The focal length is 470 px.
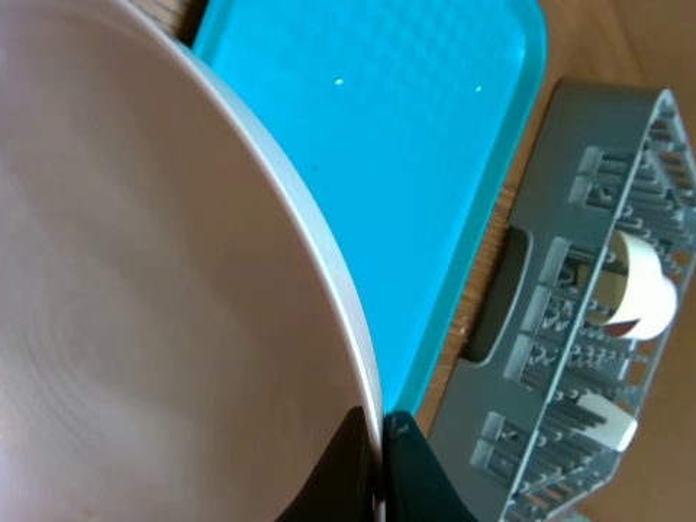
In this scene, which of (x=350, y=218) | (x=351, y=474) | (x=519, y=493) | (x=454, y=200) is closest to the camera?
(x=351, y=474)

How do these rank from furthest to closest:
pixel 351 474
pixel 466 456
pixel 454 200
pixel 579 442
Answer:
pixel 579 442 → pixel 466 456 → pixel 454 200 → pixel 351 474

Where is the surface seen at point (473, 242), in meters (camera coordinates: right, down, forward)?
(0.117, -0.017, 0.431)

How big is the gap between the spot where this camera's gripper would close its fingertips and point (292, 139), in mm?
219

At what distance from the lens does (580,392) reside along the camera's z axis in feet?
2.369

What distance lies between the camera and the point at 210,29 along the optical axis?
23.1 centimetres

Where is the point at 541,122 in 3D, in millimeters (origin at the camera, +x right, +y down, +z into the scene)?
(205, -146, 484)

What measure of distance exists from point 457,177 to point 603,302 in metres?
0.249

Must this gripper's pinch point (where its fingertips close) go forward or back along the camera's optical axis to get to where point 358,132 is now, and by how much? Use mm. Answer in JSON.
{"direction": "forward", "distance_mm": 221}

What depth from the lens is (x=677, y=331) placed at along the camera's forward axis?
977 mm

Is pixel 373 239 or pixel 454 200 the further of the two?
pixel 454 200

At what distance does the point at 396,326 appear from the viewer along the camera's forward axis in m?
0.406

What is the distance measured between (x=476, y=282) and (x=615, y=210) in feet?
0.487

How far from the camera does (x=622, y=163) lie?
42.9cm

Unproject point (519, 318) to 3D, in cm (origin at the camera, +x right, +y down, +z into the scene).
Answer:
(17.5, 5.8, 46.7)

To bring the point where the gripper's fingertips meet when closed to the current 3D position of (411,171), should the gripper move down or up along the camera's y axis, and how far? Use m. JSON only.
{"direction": "up", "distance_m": 0.103}

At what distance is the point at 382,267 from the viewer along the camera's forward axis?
1.219 ft

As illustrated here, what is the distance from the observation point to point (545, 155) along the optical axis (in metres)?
0.477

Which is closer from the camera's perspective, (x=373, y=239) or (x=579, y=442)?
(x=373, y=239)

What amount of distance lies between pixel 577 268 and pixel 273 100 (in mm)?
331

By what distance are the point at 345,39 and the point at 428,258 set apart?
0.194m

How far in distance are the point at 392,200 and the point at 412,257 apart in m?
0.060

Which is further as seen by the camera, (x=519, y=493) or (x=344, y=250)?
(x=519, y=493)

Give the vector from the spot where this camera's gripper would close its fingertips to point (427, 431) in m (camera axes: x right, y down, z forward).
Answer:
(0.081, 0.151, 0.411)

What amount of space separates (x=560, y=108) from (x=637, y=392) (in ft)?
1.777

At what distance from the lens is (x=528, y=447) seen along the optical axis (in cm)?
44.2

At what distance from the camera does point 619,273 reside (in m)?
0.495
